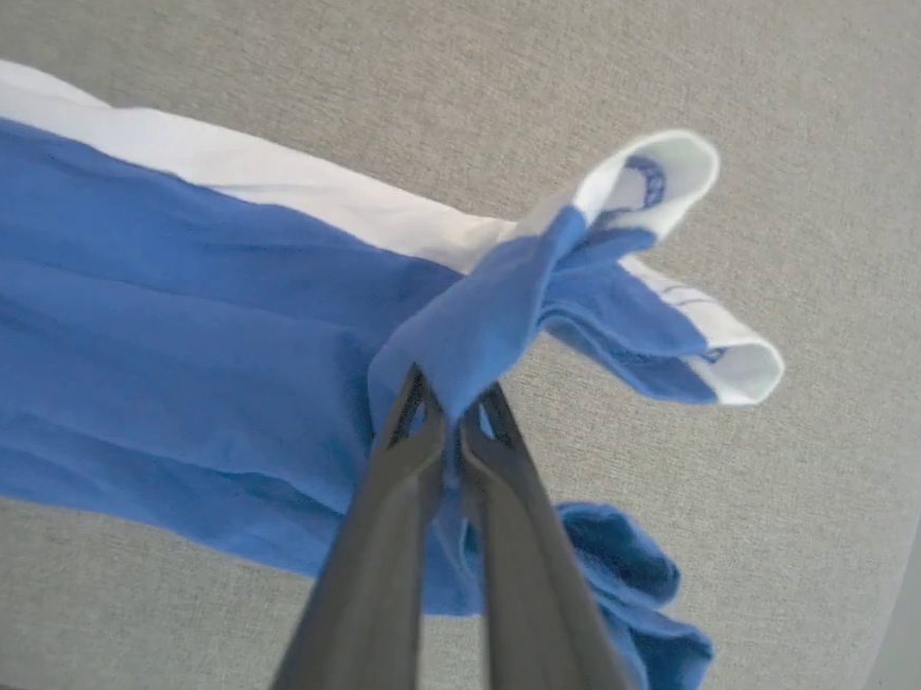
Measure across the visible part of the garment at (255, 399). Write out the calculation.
Actual size ≈ 14.3 cm
Edges: (239, 555), (281, 148)
Size in pixels = √((281 − 239)² + (555 − 148)²) = 409 px
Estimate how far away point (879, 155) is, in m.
0.274
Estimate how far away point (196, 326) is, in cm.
16.4
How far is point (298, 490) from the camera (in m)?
0.178
